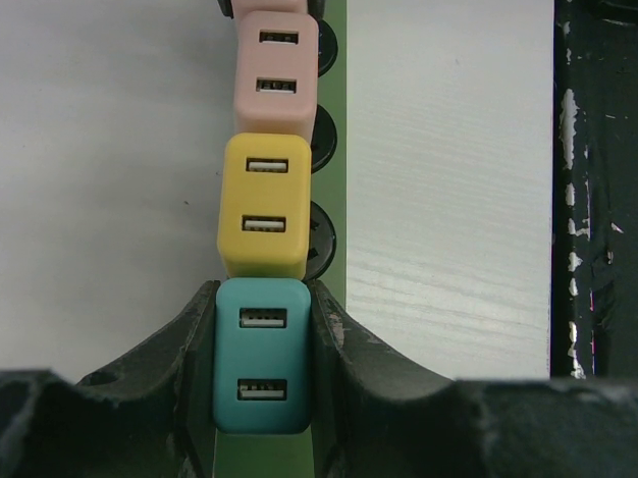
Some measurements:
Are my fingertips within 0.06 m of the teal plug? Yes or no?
Yes
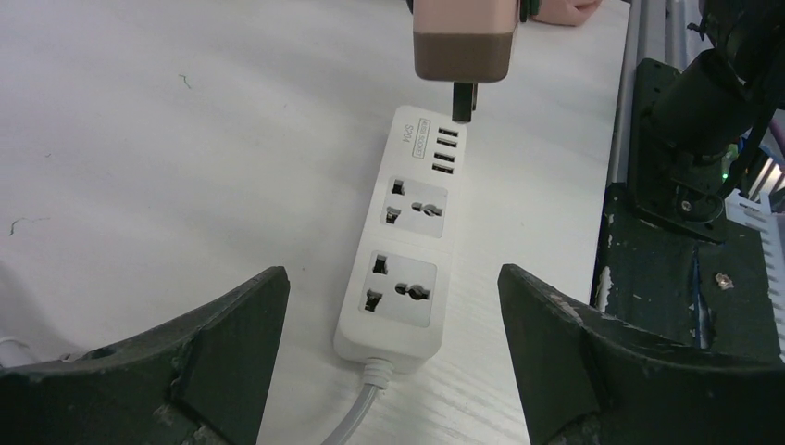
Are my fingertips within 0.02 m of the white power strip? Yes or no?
No
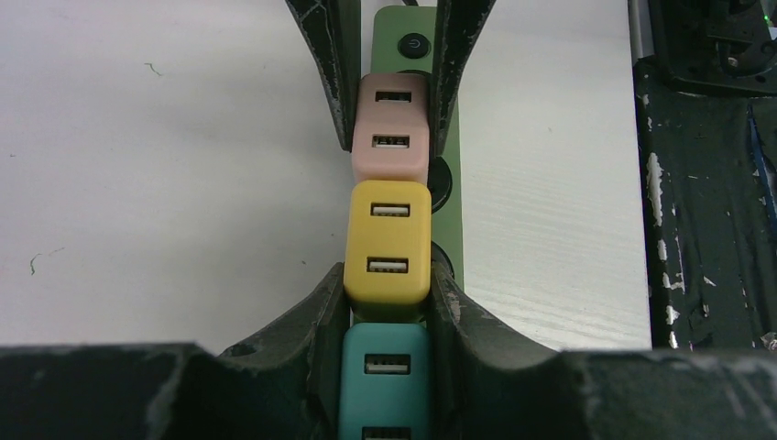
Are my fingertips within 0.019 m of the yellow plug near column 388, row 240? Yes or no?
No
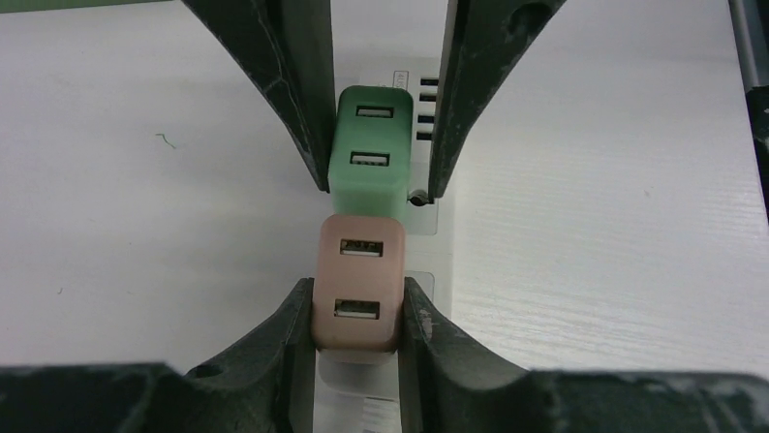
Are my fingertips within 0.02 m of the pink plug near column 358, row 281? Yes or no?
No
